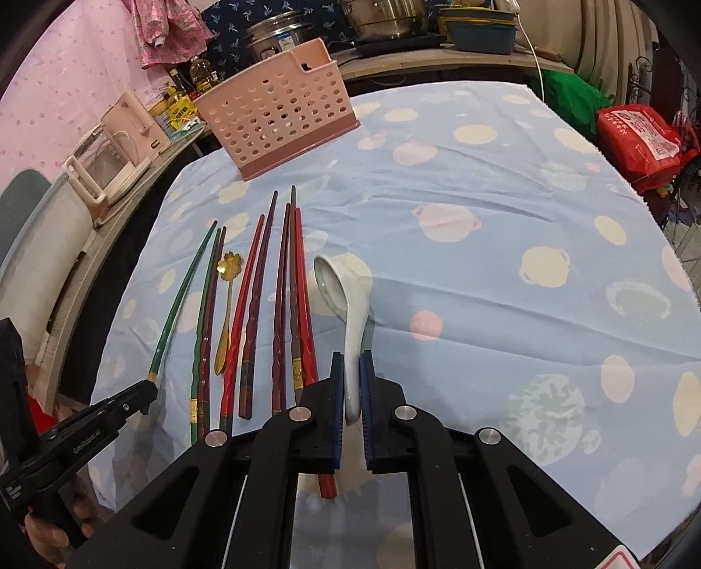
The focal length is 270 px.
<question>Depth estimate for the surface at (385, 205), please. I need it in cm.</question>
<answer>Somewhere near 22.1 cm.</answer>
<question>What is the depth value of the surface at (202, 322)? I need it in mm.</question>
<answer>Its depth is about 213 mm.</answer>
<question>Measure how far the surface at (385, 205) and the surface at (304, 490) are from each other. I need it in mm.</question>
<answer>219 mm</answer>
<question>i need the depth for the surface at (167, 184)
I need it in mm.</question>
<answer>Close to 539 mm.</answer>
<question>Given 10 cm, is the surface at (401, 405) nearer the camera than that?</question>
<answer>yes</answer>
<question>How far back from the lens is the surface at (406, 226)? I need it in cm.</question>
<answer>20.1 cm from the camera.</answer>
